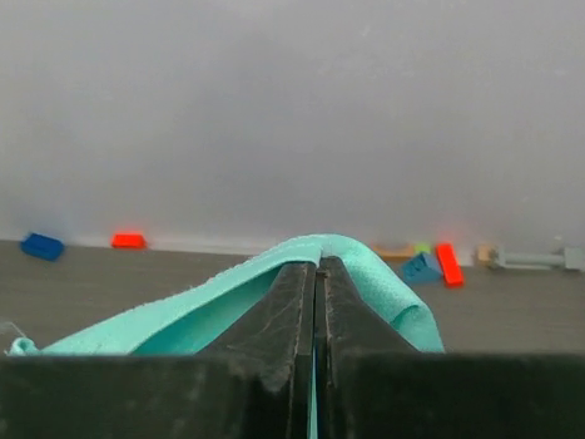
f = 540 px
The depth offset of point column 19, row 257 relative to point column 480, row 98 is 30.3 cm.
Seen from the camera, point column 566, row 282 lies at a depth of 79.8 cm.
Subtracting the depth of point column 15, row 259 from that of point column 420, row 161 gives -21.5 cm.
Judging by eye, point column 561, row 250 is 82.3 cm from the camera.
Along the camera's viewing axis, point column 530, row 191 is 75.3 cm out.
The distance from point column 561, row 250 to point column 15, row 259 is 90.7 cm.
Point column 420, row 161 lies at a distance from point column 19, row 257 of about 69.9 cm.
